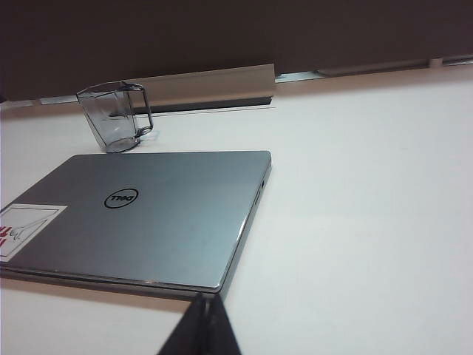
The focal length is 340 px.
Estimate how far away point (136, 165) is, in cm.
46.9
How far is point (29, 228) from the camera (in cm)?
37.9
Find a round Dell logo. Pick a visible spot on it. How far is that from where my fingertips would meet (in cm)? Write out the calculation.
Where the fingertips would meet: pixel (209, 307), depth ≈ 9.6 cm
Round Dell logo: pixel (120, 198), depth ≈ 40.2 cm
Forward = object depth - fingertip depth = 40.2 - 9.6 = 30.6 cm
Right of the fingertips ≈ -13.4 cm
Down from the fingertips ≈ -1.1 cm
Distance = √(forward² + right² + down²) = √(30.6² + (-13.4)² + (-1.1)²) = 33.4 cm
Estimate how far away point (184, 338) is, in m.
0.079
